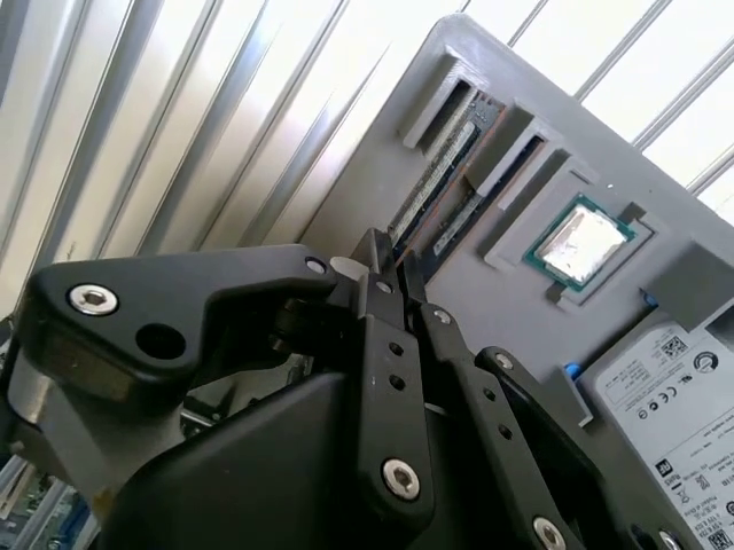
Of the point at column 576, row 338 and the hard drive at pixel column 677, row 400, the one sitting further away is the point at column 576, row 338.
